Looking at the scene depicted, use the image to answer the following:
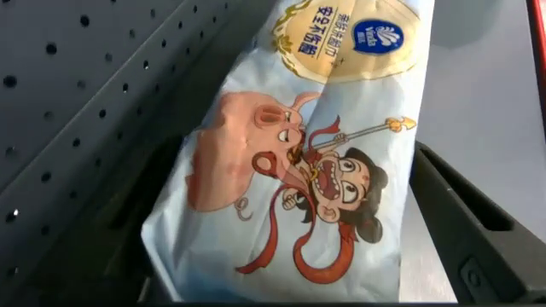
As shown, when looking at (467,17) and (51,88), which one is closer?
(51,88)

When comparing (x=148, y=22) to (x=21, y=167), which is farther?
(x=148, y=22)

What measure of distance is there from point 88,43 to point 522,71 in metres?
0.31

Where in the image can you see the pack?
(316, 146)

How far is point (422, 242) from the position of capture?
163 mm

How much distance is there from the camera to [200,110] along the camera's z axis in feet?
0.79

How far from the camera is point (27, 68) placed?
14.5 cm

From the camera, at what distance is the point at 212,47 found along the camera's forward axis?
272 mm

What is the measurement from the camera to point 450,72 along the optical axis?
22.9cm

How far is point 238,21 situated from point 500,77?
238 mm

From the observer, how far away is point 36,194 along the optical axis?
0.16 m

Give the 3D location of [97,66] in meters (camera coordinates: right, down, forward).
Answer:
(-0.111, -0.058, 0.179)

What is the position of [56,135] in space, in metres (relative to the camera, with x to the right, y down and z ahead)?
(-0.127, -0.014, 0.166)

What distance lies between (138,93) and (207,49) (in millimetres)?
89

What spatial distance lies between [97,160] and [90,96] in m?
0.04

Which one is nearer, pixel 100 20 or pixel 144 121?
pixel 100 20

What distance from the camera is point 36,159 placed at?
0.16 m

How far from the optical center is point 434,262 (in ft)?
0.52
